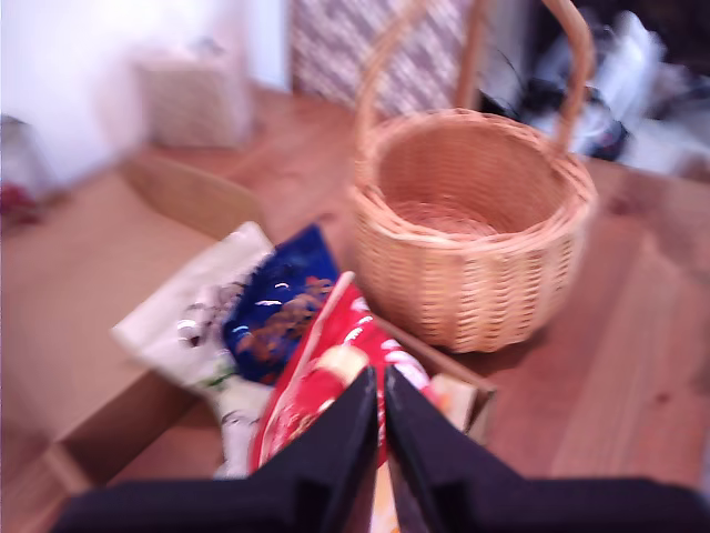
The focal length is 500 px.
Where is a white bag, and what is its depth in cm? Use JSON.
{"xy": [190, 312], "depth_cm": 36.5}
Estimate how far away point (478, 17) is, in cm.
63.5
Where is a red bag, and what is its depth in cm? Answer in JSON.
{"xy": [333, 371], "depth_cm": 29.0}
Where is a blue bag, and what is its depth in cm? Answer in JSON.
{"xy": [276, 305], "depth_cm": 34.2}
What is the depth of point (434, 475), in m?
0.079
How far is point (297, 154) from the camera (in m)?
0.731
